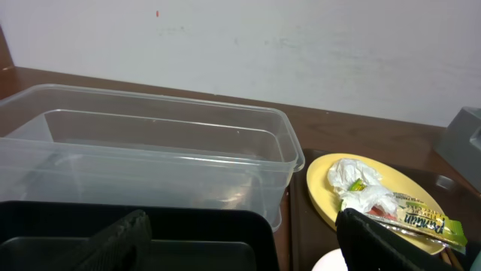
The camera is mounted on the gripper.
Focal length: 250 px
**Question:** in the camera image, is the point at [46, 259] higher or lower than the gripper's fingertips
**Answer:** Lower

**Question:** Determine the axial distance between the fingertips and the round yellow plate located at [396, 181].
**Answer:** 24.4 centimeters

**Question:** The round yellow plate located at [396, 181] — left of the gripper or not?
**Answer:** Nope

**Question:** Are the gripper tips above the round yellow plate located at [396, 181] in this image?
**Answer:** Nope

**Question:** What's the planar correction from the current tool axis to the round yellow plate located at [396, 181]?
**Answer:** 24.4 centimeters right, 16.2 centimeters down

